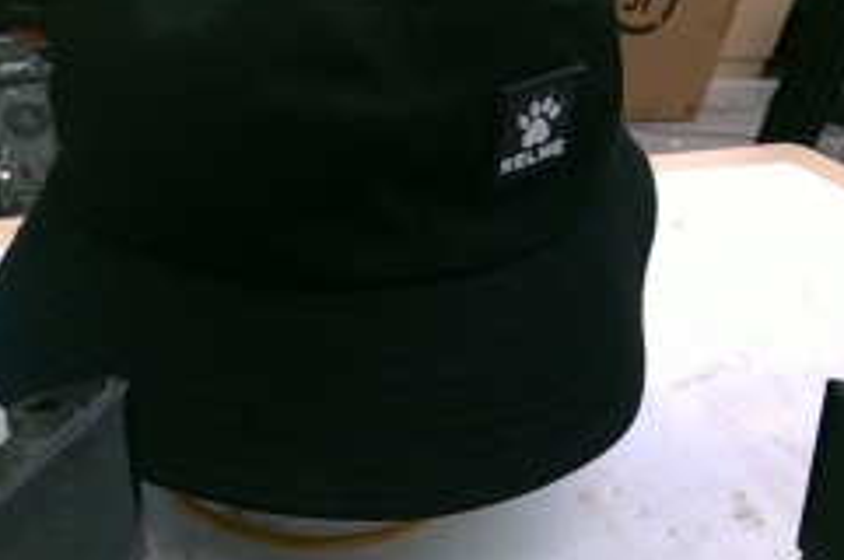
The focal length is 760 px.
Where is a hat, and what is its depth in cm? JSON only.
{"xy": [330, 243], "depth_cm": 21.3}
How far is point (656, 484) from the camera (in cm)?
36.0
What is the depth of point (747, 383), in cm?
43.3
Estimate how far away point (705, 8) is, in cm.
258.3
